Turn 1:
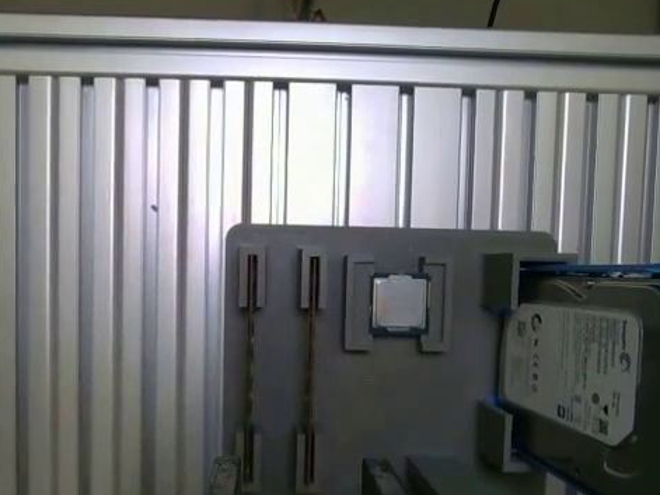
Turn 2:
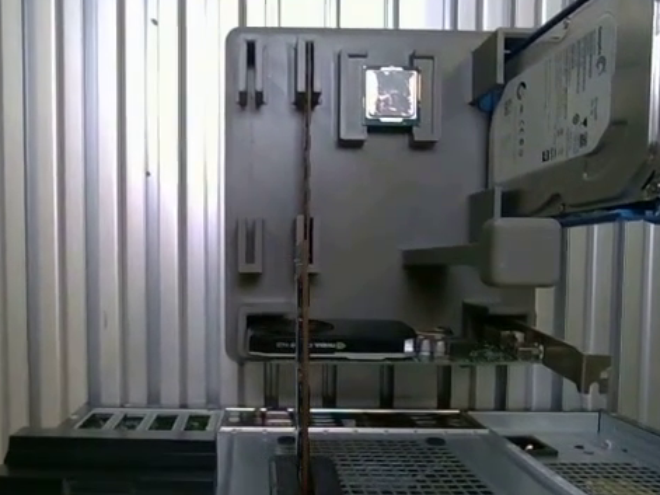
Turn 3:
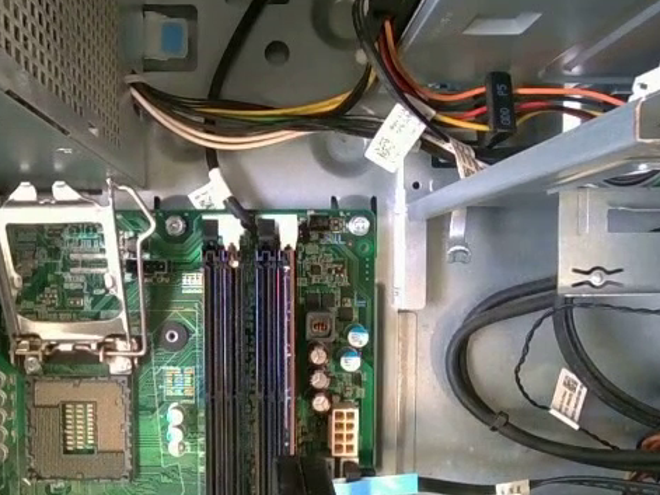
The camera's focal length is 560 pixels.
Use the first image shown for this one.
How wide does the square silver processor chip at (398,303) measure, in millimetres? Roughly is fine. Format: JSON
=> {"value_mm": 33}
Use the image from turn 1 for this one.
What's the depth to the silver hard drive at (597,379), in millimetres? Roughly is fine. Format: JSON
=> {"value_mm": 251}
